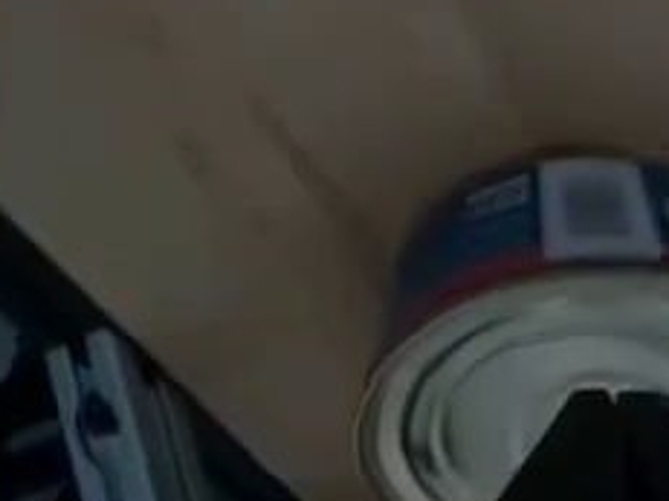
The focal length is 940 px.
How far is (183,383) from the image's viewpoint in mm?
226

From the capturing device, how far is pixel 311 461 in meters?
0.237

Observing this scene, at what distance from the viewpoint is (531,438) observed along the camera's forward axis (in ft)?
0.538

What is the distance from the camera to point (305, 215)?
191 millimetres

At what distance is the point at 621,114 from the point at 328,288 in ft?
0.235

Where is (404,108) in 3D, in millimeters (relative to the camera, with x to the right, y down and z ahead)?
(13, -26, 174)

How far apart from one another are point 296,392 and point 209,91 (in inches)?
3.06

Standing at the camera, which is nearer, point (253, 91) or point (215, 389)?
point (253, 91)

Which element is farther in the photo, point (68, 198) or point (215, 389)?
point (215, 389)

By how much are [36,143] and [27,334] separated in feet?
0.166

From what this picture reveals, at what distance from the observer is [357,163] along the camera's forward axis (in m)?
0.182

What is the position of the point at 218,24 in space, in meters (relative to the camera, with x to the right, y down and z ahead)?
(-0.019, -0.039, 0.169)

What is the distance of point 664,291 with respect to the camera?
5.65 inches

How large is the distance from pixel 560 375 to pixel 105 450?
0.360ft

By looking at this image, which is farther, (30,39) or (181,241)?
(181,241)

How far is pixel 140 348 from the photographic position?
222mm

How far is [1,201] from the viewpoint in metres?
0.199

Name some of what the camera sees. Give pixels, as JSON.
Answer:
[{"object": "golden-lidded tin", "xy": [577, 375]}]
